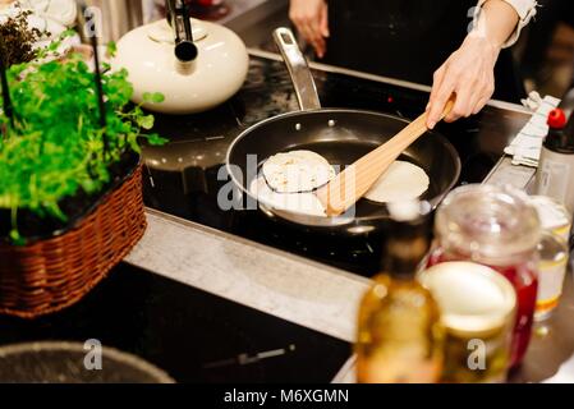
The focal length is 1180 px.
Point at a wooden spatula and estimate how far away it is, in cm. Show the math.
Location: (370, 168)
Edges: (324, 206), (451, 100)
Apparent size = √((451 − 324)² + (206 − 100)²) = 165 px
Physical size ≈ 19.7 cm
Depth = focal length × physical size ÷ apparent size = 1180 × 19.7 ÷ 165 = 140.9 cm
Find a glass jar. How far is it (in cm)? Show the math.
Location: (494, 244)
Edges: (465, 185), (527, 348)
Apparent size = √((527 − 465)² + (348 − 185)²) = 174 px
Physical size ≈ 16.2 cm
Depth = focal length × physical size ÷ apparent size = 1180 × 16.2 ÷ 174 = 109.9 cm
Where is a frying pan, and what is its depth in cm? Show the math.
Location: (334, 148)
Edges: (244, 131), (454, 182)
Apparent size = √((454 − 244)² + (182 − 131)²) = 216 px
Physical size ≈ 28.2 cm
Depth = focal length × physical size ÷ apparent size = 1180 × 28.2 ÷ 216 = 154.1 cm
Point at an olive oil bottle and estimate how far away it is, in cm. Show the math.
Location: (400, 309)
Edges: (395, 382), (408, 203)
Apparent size = √((408 − 395)² + (382 − 203)²) = 179 px
Physical size ≈ 16.2 cm
Depth = focal length × physical size ÷ apparent size = 1180 × 16.2 ÷ 179 = 106.8 cm
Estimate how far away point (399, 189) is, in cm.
144.4
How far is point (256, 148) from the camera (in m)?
1.523
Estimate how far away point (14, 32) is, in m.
1.543
